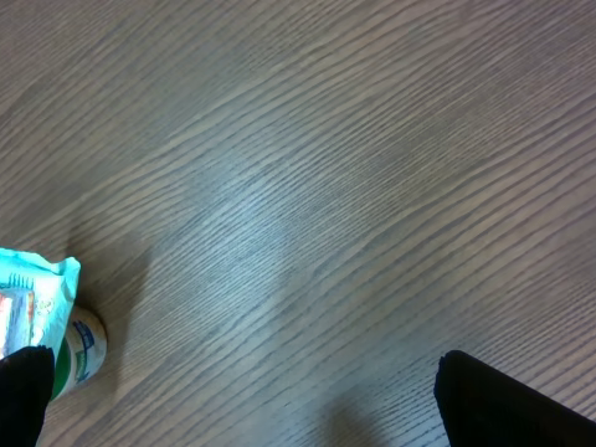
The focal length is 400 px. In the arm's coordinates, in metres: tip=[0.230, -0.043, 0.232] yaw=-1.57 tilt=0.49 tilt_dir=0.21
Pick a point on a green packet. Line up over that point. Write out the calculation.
Green packet: at (3, 267)
Where the gripper would land: (279, 279)
Gap right in the image: about -0.170 m
Gap up in the image: about 0.013 m
Image right, in the arm's axes = (cos(yaw), sin(yaw)) = (cos(-1.57), sin(-1.57)) = (0.001, -1.000)
Image up, in the arm's axes = (-sin(yaw), cos(yaw)) = (1.000, 0.001)
Move = gap right * image right + gap up * image up = -0.170 * (0.001, -1.000) + 0.013 * (1.000, 0.001) = (0.013, 0.170) m
New position = tip + move = (0.230, -0.043) + (0.013, 0.170) = (0.243, 0.127) m
Distance to move = sqrt(0.013^2 + 0.170^2) = 0.170 m
Lined up before the move (within 0.02 m)? 0.170 >= 0.02, so no
